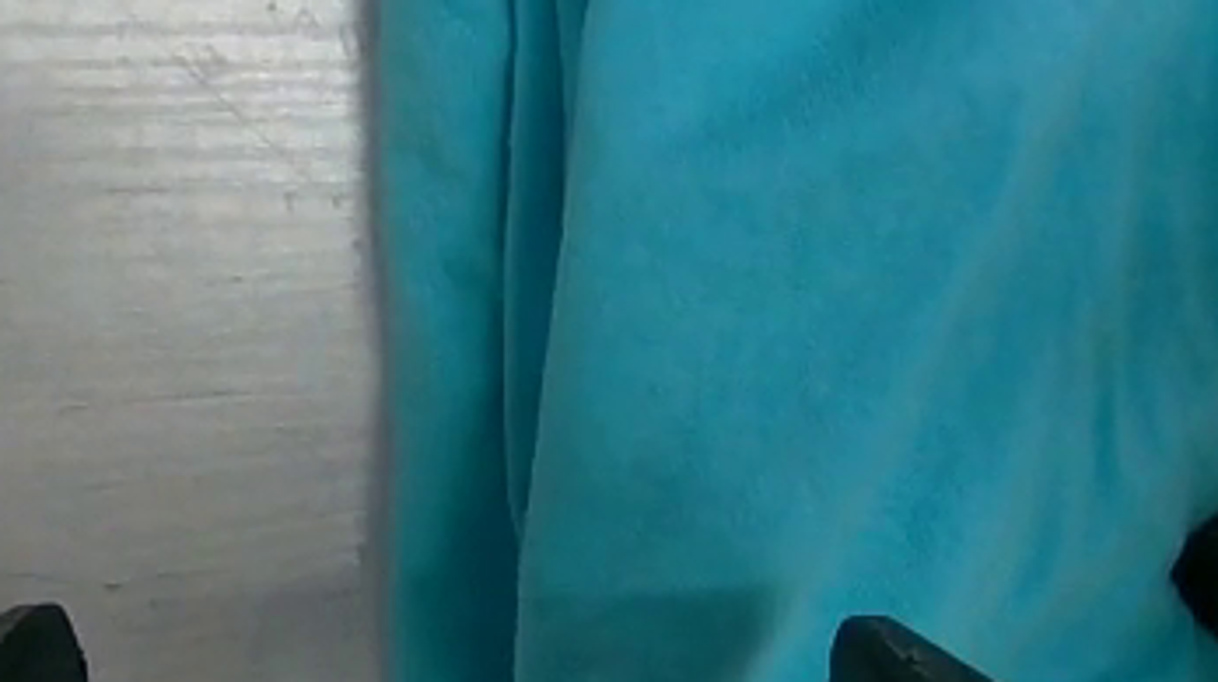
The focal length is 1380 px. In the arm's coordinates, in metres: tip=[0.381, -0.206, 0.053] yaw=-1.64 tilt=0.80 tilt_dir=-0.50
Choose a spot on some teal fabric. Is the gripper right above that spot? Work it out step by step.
Teal fabric: at (1006, 106)
Going straight down, the gripper lands at: (347, 571)
Gap right in the picture: about 0.071 m
Gap up in the picture: about 0.058 m
Picture right, in the arm's axes = (cos(yaw), sin(yaw)) = (cos(-1.64), sin(-1.64)) = (-0.069, -0.998)
Picture up, in the arm's axes = (-sin(yaw), cos(yaw)) = (0.998, -0.069)
Move = gap right * picture right + gap up * picture up = 0.071 * (-0.069, -0.998) + 0.058 * (0.998, -0.069) = (0.053, -0.075) m
New position = tip + move = (0.381, -0.206) + (0.053, -0.075) = (0.434, -0.281) m
Distance to move = sqrt(0.053^2 + (-0.075)^2) = 0.092 m
Lined up (within 0.02 m)? 0.092 >= 0.02, so no
